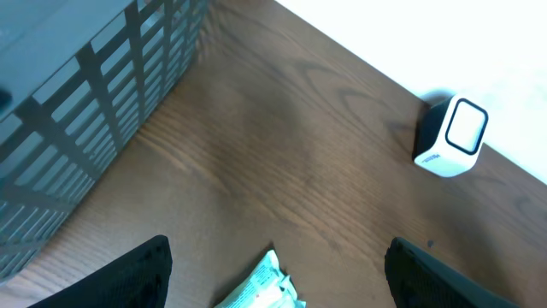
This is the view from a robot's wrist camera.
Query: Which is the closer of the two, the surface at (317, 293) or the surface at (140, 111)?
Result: The surface at (140, 111).
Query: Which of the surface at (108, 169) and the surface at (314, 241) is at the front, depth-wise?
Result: The surface at (108, 169).
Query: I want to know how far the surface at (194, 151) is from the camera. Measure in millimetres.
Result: About 376mm.
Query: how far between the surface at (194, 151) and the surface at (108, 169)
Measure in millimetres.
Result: About 105mm.
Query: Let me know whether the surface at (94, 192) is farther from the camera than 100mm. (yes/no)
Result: Yes.
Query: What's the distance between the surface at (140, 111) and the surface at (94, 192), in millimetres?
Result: About 123mm.
